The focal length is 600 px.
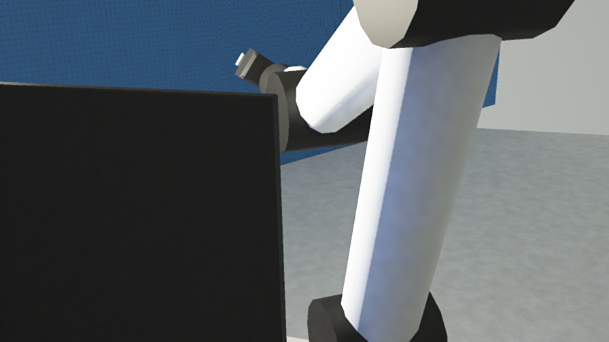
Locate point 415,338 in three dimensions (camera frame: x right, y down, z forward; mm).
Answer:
(110, 167, 594)

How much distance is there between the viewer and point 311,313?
64.5 cm

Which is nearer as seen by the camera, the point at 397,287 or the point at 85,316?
the point at 85,316

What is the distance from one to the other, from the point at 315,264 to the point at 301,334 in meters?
0.554

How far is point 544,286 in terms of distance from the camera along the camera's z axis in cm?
258.8

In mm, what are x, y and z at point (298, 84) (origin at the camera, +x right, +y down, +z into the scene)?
(-8, -109, 749)

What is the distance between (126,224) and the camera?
1.167ft

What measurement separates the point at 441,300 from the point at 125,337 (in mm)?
2263

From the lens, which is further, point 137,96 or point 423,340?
point 423,340

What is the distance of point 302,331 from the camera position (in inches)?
91.14

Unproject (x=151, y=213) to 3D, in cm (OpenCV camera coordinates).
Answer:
(-8.9, 2.5, 34.8)

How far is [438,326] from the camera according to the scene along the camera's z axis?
60.4cm

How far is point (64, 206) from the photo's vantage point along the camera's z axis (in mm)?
365

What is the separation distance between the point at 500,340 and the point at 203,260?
2126 mm

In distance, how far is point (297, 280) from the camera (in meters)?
2.679

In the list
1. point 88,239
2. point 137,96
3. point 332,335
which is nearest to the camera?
point 137,96

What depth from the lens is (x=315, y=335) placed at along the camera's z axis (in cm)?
64.4

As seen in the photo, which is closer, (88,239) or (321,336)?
(88,239)

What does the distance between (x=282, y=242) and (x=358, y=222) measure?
20.3cm

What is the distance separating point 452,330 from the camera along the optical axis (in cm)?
229.9

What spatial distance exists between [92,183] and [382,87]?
0.719 ft

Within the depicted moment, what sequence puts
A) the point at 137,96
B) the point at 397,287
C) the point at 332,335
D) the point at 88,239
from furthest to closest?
the point at 332,335, the point at 397,287, the point at 88,239, the point at 137,96

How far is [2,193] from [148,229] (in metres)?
0.102
